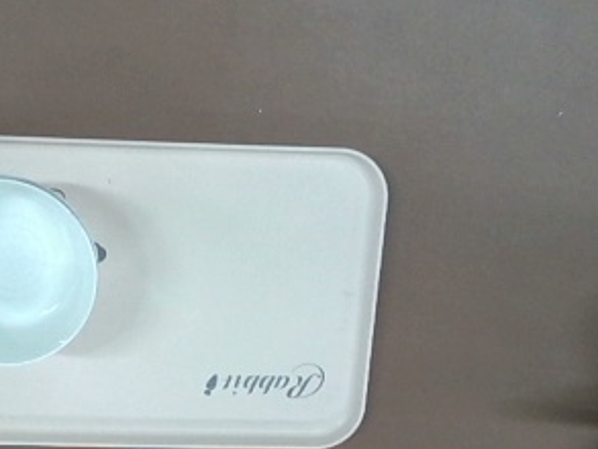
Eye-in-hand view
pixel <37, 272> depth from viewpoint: 508 mm
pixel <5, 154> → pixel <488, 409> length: 396 mm
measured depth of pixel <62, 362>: 540 mm
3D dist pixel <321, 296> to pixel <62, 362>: 189 mm
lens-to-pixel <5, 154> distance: 505 mm
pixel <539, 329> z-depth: 601 mm
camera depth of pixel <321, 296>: 564 mm
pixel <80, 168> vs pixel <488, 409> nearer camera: pixel <80, 168>
